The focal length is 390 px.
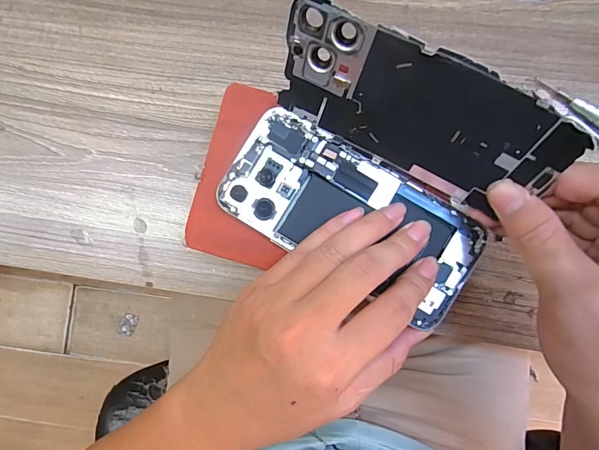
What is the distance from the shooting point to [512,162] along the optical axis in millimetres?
213

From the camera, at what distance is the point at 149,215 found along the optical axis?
29.3 cm

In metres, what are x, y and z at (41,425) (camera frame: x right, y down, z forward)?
(-0.703, 0.544, 0.981)

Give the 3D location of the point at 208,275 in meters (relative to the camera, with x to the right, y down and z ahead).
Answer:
(-0.071, 0.039, 0.291)

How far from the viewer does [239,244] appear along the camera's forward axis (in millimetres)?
252

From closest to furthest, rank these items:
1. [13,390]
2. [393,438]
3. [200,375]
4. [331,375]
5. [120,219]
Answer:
1. [331,375]
2. [200,375]
3. [120,219]
4. [393,438]
5. [13,390]

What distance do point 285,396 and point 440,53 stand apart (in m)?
0.19

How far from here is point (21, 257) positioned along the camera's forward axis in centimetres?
28.8

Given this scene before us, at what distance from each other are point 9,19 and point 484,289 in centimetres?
42.4

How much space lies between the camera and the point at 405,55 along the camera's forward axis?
7.95 inches

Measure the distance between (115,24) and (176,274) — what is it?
0.20 m

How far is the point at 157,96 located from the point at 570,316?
11.76 inches

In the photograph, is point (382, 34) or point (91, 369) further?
point (91, 369)

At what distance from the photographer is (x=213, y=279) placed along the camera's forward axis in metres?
0.29

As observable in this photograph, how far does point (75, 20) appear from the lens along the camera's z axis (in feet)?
0.99

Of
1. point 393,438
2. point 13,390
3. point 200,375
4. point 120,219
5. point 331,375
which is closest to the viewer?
point 331,375

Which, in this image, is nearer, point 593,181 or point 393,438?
point 593,181

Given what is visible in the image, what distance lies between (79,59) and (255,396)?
0.29 meters

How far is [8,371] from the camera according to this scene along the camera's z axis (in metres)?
0.98

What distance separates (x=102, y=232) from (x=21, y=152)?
93mm

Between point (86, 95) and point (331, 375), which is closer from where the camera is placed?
point (331, 375)

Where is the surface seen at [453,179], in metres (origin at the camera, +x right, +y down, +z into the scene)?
(0.088, -0.026, 0.237)

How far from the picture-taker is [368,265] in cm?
20.9
